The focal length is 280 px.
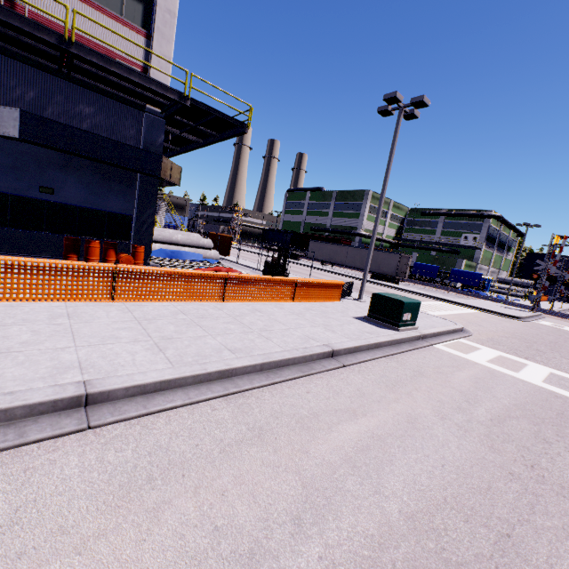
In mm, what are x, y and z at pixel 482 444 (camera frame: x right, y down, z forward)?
(3210, 2590, 4617)

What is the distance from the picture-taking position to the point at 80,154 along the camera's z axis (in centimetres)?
1175

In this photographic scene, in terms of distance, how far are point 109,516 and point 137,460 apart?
0.64m

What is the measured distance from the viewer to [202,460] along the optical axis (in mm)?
3289

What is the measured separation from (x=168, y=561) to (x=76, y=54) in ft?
46.1

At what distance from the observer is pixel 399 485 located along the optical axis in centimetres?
344

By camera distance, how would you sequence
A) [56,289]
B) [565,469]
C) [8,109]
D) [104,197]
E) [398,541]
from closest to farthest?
[398,541]
[565,469]
[56,289]
[8,109]
[104,197]

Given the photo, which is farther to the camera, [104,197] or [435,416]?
[104,197]

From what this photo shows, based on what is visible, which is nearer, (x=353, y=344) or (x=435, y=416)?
(x=435, y=416)

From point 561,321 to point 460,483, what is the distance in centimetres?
3273

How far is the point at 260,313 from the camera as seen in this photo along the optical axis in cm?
920

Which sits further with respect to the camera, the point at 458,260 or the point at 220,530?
the point at 458,260

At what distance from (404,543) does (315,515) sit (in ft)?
2.85

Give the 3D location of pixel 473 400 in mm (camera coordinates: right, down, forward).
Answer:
(4106, 2522, 6184)

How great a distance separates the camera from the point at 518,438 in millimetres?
4973

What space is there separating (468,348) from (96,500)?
11700 millimetres

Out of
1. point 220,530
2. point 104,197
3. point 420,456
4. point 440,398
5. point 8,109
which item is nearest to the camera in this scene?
point 220,530

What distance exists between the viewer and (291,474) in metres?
3.33

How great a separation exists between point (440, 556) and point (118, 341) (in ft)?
18.1

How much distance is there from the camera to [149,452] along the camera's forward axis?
129 inches

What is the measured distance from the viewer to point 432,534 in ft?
9.46

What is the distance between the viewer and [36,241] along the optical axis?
41.1ft

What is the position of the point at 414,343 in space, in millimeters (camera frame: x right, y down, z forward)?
(4403, 1999, 9617)
